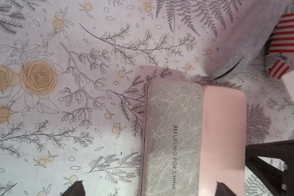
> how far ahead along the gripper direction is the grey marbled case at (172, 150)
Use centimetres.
6.7 cm
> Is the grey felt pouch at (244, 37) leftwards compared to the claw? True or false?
False
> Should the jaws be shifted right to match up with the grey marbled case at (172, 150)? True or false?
True
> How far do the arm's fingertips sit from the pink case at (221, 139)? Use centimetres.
12.6 cm
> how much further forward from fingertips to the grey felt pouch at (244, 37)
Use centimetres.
12.1 cm
